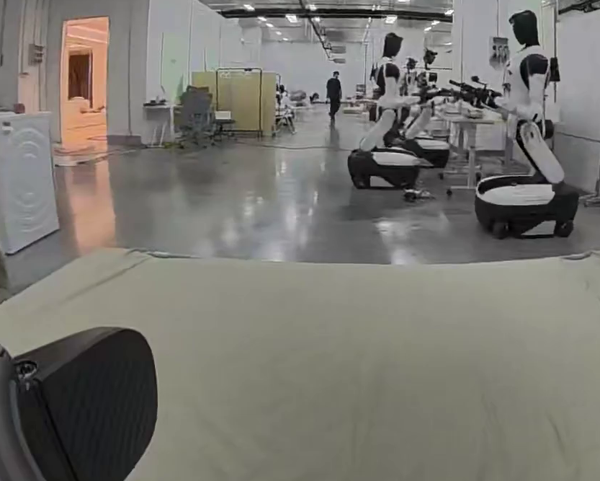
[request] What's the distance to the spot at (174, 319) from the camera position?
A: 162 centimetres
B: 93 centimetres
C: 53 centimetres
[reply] B: 93 centimetres
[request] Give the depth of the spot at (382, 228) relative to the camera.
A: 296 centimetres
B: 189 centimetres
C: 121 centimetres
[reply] A: 296 centimetres
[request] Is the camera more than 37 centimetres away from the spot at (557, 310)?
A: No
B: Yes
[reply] B: Yes
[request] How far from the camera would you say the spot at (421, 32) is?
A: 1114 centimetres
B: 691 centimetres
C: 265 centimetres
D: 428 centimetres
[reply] B: 691 centimetres
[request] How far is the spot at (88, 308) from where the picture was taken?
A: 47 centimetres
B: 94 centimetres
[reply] B: 94 centimetres
